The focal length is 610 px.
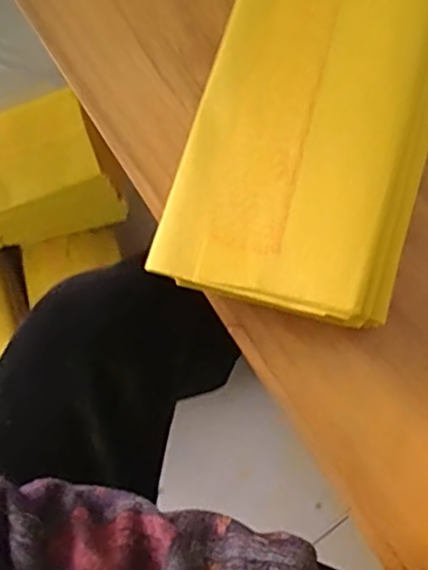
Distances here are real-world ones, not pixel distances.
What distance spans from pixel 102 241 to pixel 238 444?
1.005 feet

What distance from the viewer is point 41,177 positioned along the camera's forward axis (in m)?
0.671

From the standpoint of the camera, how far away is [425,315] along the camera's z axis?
377 millimetres

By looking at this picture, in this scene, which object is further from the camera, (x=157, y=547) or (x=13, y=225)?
(x=13, y=225)

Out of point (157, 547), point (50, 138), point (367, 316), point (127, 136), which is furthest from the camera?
point (50, 138)

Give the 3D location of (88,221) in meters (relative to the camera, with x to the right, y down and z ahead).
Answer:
(-0.149, -0.077, 0.754)

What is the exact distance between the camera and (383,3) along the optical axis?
35.6cm

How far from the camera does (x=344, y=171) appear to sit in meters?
0.334

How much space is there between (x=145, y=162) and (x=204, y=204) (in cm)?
10.0

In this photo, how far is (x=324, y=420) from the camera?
37.5cm

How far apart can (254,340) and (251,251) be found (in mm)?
76

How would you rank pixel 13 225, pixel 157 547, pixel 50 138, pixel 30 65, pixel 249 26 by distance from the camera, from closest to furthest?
pixel 157 547 < pixel 249 26 < pixel 50 138 < pixel 13 225 < pixel 30 65

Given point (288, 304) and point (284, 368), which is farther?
point (284, 368)

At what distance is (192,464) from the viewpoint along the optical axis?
77.8 cm

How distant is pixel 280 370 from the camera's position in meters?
0.384

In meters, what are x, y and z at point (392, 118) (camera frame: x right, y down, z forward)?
(0.100, -0.093, 0.333)

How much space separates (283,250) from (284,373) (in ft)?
0.299

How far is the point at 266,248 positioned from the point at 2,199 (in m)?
0.446

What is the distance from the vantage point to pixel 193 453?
0.776 m

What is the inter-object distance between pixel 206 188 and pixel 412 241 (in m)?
0.140

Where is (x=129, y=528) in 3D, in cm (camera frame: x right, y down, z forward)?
(-4.0, 11.9, 31.0)

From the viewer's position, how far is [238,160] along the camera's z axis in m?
0.353

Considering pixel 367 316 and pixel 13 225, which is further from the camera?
pixel 13 225
